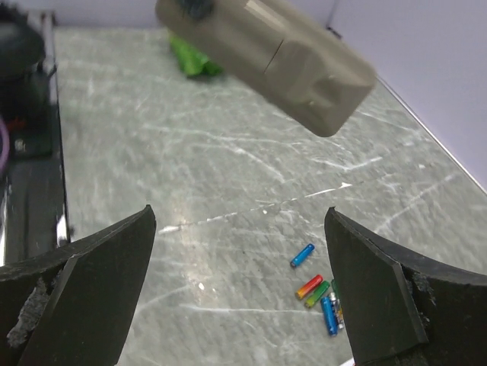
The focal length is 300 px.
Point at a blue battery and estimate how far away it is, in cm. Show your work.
Pixel: (303, 255)
Opposite edges: (291, 266), (313, 244)
Span in the image = sqrt((313 - 291)^2 + (266 - 244)^2) = 31 px
Actual span ≈ 4.5 cm
Distance = focal length * actual span / span in the image = 300 * 4.5 / 31 = 43.5 cm
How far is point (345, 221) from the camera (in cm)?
12.4
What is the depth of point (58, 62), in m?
0.55
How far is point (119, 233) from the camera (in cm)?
11.2
